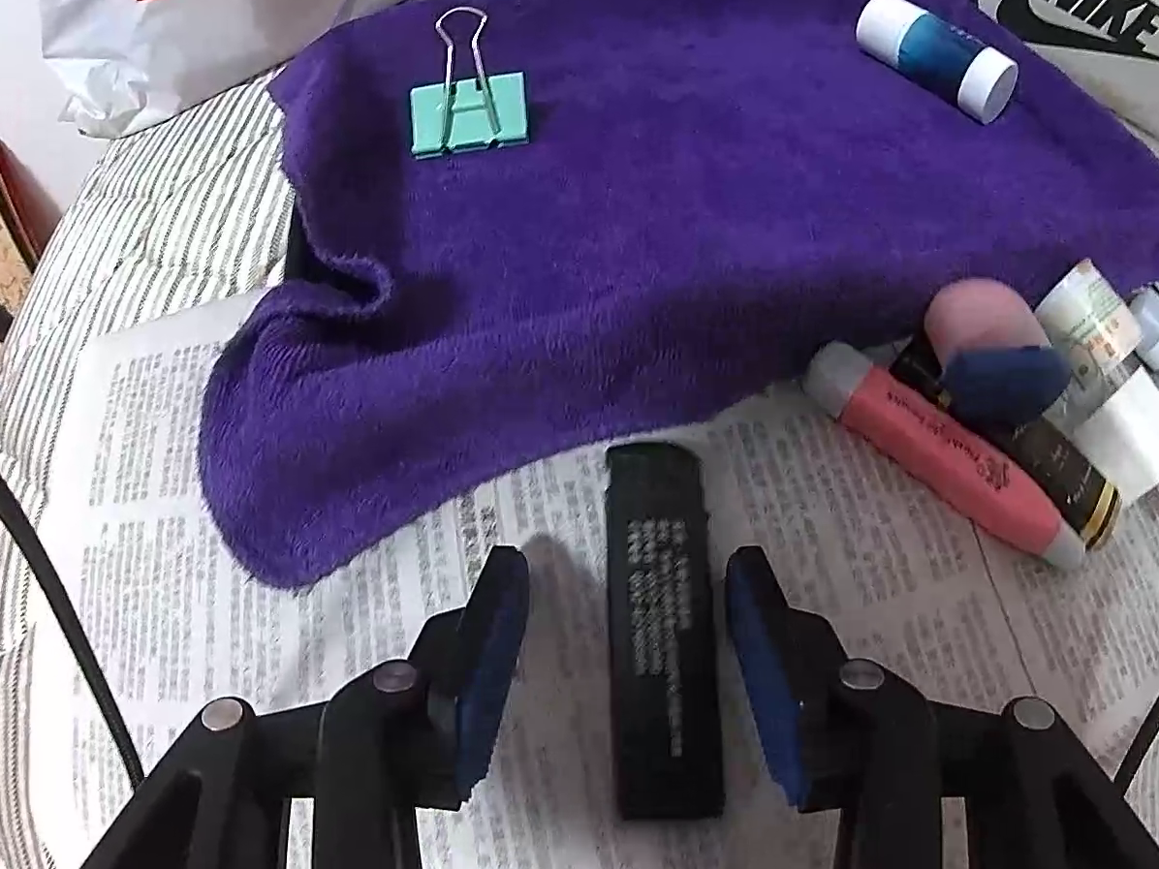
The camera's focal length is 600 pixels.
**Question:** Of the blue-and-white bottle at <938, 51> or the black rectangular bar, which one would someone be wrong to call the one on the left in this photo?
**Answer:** the blue-and-white bottle

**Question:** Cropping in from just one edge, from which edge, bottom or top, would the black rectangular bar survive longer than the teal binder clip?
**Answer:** top

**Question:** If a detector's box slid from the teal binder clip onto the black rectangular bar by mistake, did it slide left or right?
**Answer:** right

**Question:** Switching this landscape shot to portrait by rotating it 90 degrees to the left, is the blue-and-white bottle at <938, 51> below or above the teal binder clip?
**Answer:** above

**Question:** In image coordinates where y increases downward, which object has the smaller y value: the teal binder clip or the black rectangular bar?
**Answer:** the teal binder clip

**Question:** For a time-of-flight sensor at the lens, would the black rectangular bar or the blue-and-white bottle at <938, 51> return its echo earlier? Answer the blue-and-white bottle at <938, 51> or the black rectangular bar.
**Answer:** the black rectangular bar

